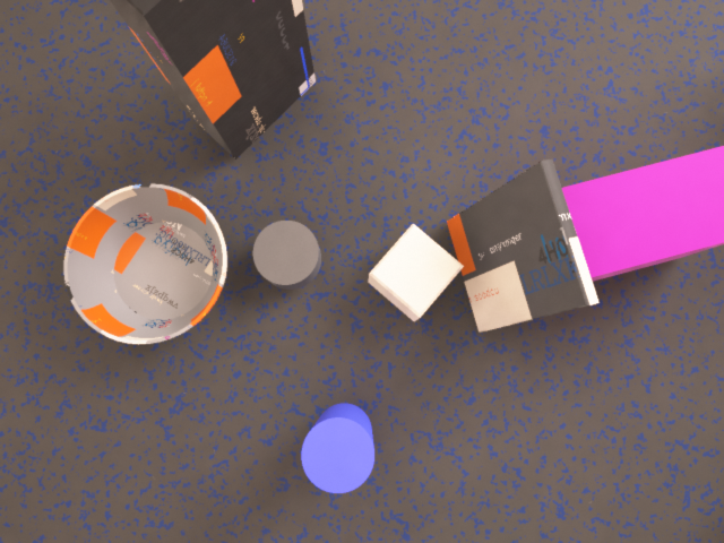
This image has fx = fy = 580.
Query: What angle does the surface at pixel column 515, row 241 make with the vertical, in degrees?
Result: Approx. 21°.
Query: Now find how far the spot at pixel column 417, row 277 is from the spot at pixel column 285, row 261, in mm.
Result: Approx. 73 millimetres.
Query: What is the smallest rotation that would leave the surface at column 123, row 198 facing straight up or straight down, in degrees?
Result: Approx. 75°.
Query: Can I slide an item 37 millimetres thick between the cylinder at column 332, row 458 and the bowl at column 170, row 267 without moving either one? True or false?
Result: True.
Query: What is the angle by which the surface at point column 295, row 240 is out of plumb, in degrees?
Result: Approx. 90°.
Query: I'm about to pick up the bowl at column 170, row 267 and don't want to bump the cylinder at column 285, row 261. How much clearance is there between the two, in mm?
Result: Approx. 14 millimetres.
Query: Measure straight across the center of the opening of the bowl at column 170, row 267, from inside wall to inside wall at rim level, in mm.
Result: Approx. 81 millimetres.
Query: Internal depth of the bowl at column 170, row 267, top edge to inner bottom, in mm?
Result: Approx. 28 millimetres.
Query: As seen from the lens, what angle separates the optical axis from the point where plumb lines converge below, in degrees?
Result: Approx. 8°.
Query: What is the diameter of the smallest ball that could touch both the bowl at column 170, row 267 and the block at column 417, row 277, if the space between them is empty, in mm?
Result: Approx. 74 millimetres.
